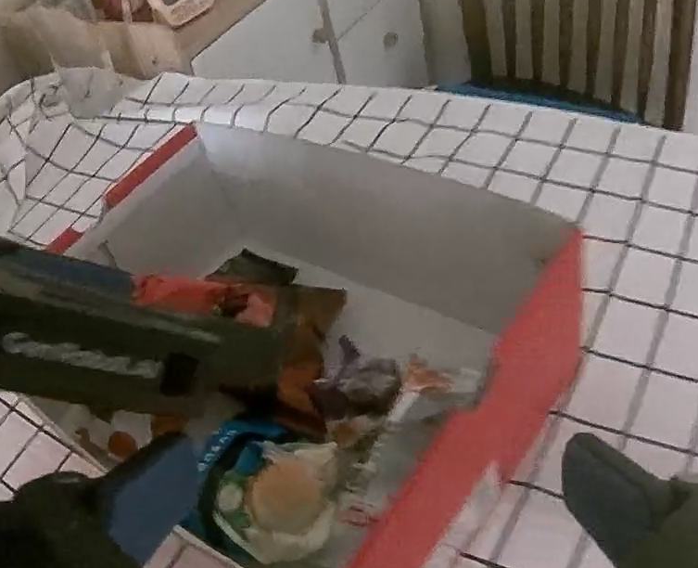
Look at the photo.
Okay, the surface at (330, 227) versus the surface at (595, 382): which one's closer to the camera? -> The surface at (595, 382)
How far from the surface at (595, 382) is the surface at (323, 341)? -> Around 6.3in
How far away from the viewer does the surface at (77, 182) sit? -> Around 24.7in
